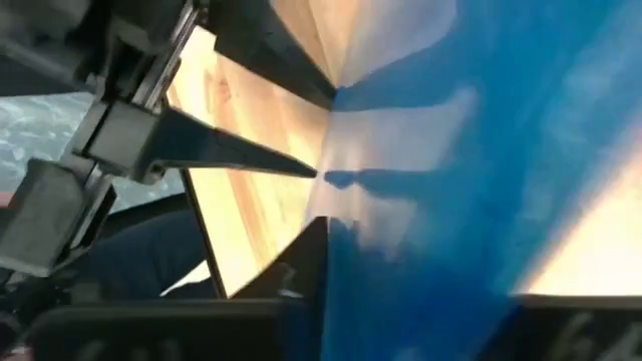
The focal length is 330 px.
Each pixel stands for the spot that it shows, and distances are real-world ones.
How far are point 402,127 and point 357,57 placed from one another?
0.162 ft

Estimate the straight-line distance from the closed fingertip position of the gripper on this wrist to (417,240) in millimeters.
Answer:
43

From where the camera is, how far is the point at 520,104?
0.11m

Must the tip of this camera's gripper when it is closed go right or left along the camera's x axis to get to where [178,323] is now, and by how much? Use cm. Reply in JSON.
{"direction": "left", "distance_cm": 2.5}

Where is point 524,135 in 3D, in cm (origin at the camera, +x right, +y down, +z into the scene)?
(7.0, -1.6, 11.1)

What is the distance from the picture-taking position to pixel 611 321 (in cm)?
3.5

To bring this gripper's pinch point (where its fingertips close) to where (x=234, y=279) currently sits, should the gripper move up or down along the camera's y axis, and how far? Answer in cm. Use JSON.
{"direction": "down", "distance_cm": 7.2}

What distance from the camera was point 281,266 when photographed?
7.1 cm

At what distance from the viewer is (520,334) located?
3.5 cm

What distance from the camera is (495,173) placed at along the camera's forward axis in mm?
119

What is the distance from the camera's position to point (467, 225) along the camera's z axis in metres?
0.13

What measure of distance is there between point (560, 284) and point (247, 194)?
204 mm

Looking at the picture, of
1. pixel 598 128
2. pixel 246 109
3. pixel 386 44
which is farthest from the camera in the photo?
pixel 246 109

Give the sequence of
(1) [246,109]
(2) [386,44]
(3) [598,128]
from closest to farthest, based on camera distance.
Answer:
(3) [598,128]
(2) [386,44]
(1) [246,109]

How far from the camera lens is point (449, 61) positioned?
0.396 ft

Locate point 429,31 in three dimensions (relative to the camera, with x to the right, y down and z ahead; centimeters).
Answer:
(4.2, -5.7, 12.4)

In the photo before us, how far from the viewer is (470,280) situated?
0.422ft

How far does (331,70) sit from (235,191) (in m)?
0.14

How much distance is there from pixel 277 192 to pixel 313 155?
0.05m

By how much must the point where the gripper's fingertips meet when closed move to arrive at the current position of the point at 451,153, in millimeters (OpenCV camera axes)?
(41, -29, 17)

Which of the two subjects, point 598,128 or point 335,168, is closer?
point 598,128

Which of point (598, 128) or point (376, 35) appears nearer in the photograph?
point (598, 128)

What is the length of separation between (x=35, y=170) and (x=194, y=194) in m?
0.21

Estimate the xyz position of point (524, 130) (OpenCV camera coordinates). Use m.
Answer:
(0.070, -0.017, 0.111)

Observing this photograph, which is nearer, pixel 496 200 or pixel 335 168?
pixel 496 200

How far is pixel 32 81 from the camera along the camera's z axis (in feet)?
0.36

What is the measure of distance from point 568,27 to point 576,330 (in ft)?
0.33
